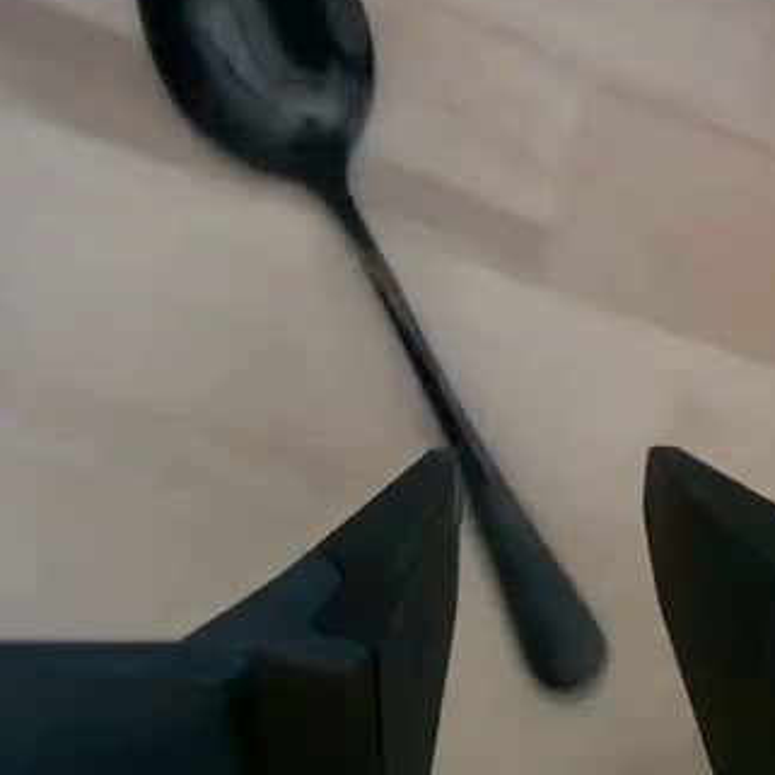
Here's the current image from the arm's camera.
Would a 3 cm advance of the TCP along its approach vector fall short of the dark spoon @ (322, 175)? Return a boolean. True
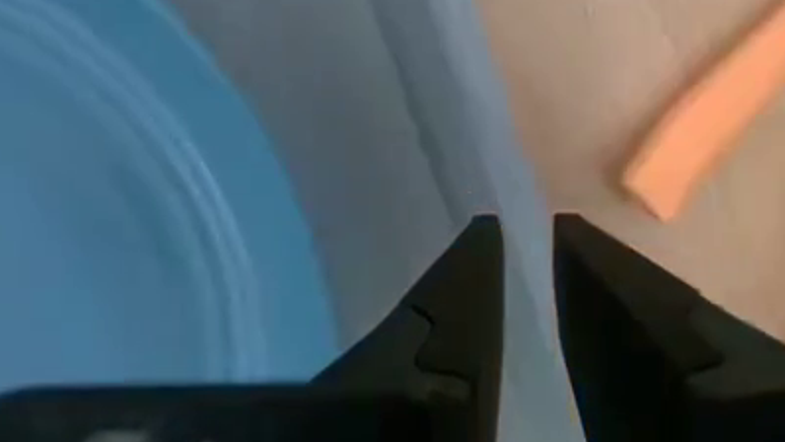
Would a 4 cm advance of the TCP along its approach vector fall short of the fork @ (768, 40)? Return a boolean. True
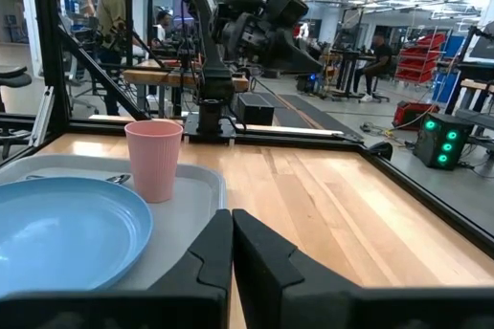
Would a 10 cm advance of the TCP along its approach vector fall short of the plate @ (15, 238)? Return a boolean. True
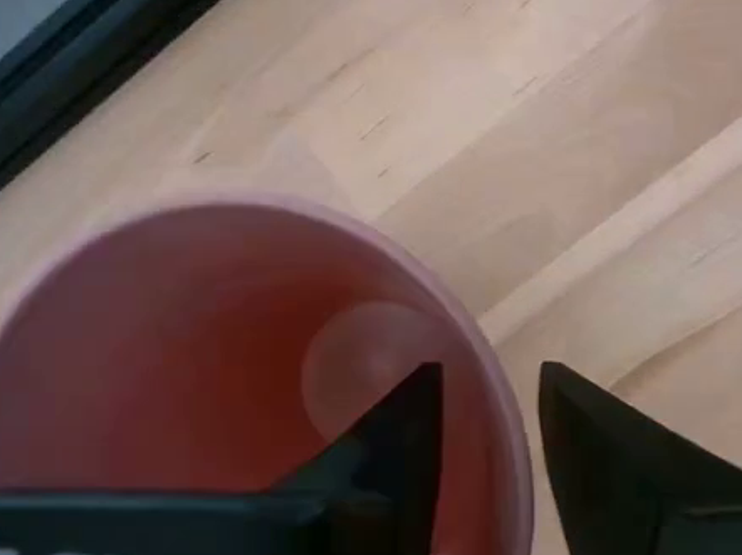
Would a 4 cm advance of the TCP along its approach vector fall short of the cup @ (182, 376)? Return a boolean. False
